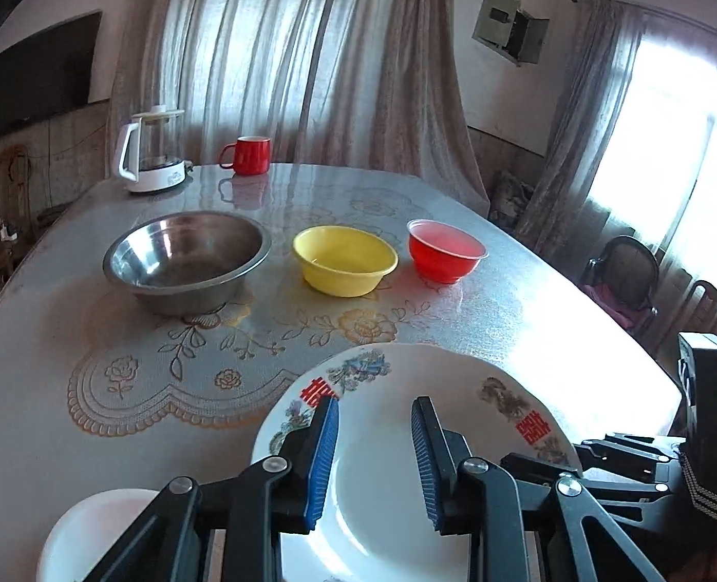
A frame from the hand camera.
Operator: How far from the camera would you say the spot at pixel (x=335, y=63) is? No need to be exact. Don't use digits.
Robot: one hundred forty-seven centimetres
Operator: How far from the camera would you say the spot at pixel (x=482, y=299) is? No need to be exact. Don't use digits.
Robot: thirty-nine centimetres
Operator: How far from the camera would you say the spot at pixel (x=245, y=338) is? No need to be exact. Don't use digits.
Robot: twenty-six centimetres
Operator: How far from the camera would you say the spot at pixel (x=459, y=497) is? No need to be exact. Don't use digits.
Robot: six centimetres
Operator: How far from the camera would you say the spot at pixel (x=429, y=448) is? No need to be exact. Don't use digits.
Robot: eight centimetres
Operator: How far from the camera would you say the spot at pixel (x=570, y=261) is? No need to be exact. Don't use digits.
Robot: two hundred three centimetres
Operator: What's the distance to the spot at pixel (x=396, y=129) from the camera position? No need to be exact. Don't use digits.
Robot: one hundred sixty-eight centimetres
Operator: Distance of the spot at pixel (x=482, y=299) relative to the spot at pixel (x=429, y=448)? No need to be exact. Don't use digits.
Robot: thirty-four centimetres
